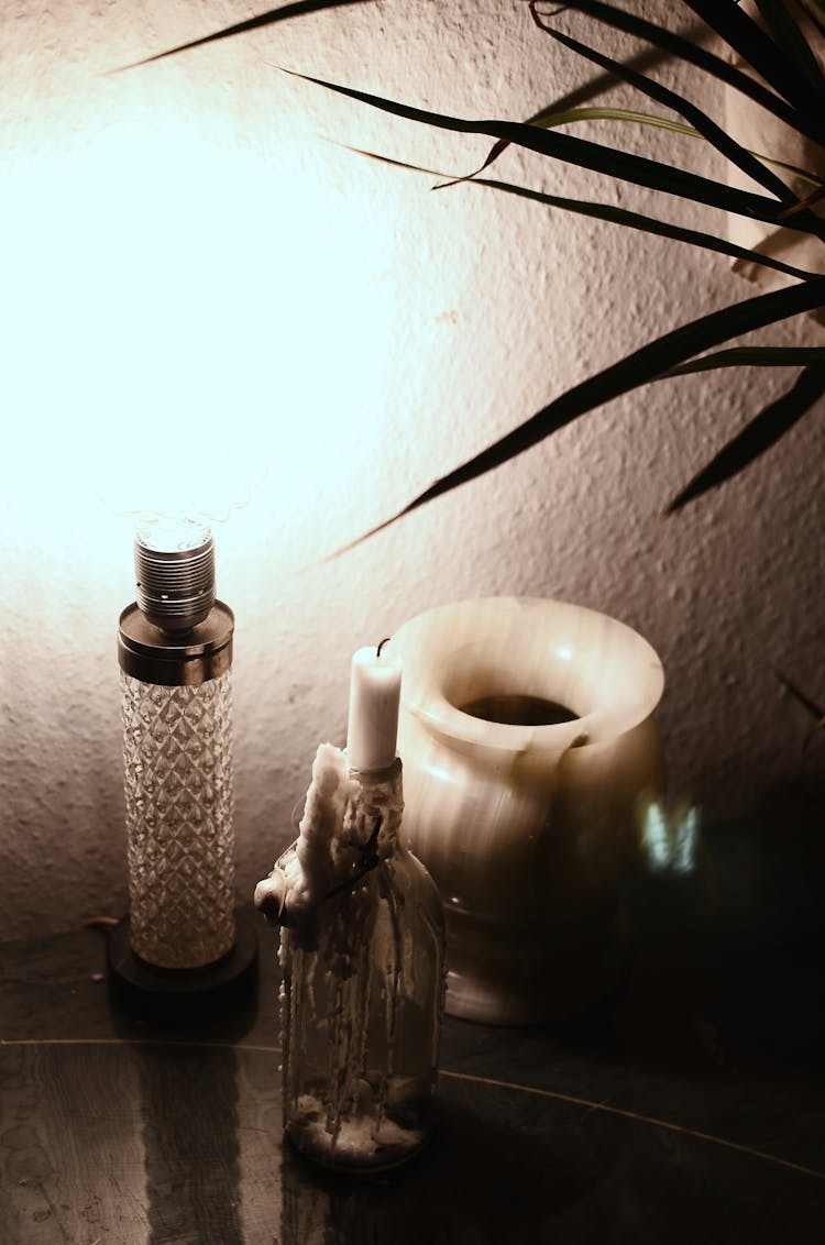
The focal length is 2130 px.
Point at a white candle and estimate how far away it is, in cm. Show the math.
Location: (373, 708)
Opposite edges: (370, 769), (377, 649)
Size in the image = sqrt((377 - 370)^2 + (769 - 649)^2) = 120 px
Actual size: about 5.2 cm
Depth = focal length * actual size / size in the image = 2130 * 5.2 / 120 = 92.3 cm
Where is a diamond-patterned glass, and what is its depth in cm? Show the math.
Location: (178, 819)
Opposite edges: (176, 687), (183, 966)
Size in the image = sqrt((183 - 176)^2 + (966 - 687)^2) = 279 px
Actual size: about 13.5 cm
Depth = focal length * actual size / size in the image = 2130 * 13.5 / 279 = 103.1 cm
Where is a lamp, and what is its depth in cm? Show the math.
Location: (179, 782)
Opposite edges: (172, 520), (187, 1010)
Size in the image = sqrt((187 - 172)^2 + (1010 - 520)^2) = 490 px
Actual size: about 23.5 cm
Depth = focal length * actual size / size in the image = 2130 * 23.5 / 490 = 102.2 cm
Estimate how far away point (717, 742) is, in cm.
125.9
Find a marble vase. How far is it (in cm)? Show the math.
Location: (529, 794)
Opposite edges: (521, 601), (532, 1022)
Size in the image = sqrt((532 - 521)^2 + (1022 - 601)^2) = 421 px
Actual size: about 20.5 cm
Depth = focal length * actual size / size in the image = 2130 * 20.5 / 421 = 103.7 cm
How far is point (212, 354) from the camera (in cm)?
91.9
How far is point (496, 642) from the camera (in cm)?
107.8
